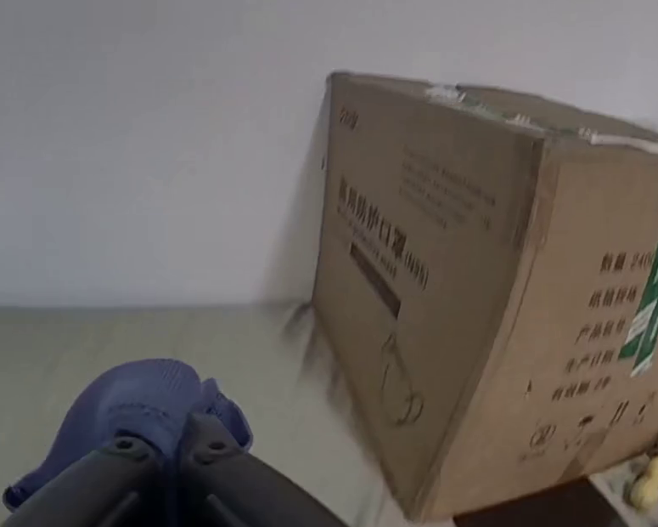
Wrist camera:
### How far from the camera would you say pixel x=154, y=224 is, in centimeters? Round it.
94 centimeters from the camera.

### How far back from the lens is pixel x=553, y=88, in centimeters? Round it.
Approximately 111 centimeters.

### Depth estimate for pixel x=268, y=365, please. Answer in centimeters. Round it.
The depth is 87 centimeters.

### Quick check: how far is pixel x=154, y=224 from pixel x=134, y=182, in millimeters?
approx 100 millimeters

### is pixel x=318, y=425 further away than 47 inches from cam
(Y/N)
N

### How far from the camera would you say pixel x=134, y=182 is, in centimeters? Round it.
About 89 centimeters.

